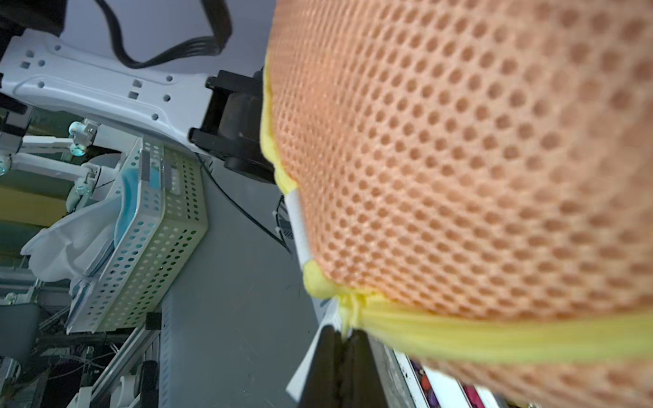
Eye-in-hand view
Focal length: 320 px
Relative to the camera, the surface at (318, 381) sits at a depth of 3 in.
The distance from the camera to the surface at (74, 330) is 23 in.
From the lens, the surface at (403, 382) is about 10 in away.
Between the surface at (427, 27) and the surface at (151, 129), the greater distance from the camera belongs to the surface at (151, 129).
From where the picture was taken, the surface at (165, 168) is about 22 in away.
